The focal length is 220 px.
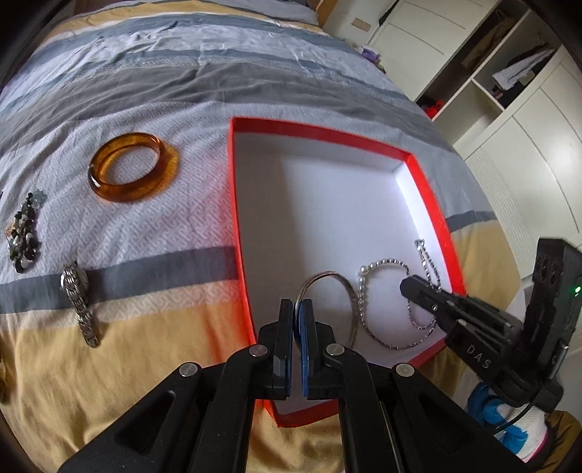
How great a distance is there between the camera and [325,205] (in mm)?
194

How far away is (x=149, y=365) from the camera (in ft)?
0.312

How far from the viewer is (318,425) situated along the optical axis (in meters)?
0.114

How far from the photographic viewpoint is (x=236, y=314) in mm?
130

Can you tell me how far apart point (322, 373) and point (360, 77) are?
697 mm

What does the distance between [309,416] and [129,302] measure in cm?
12.3

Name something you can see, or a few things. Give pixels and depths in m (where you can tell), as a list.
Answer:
- striped bedspread (182, 73): 0.221 m
- red box (429, 189): 0.212 m
- orange bangle (127, 167)
- thin silver bangle (327, 280)
- silver watch (78, 302)

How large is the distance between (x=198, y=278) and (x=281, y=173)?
0.375 feet

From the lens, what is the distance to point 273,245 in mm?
162

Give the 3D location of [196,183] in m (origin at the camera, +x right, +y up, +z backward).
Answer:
(-0.078, 0.051, -0.159)

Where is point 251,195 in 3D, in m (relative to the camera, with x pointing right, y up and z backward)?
(-0.035, 0.041, -0.170)

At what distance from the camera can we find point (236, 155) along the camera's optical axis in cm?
17.8

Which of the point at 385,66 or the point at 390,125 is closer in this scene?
the point at 390,125

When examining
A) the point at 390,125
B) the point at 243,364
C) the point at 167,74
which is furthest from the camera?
the point at 390,125

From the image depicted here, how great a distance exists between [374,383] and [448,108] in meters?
1.668

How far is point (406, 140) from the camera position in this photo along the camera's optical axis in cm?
33.7

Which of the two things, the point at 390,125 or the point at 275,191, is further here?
the point at 390,125

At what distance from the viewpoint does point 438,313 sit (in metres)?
0.141
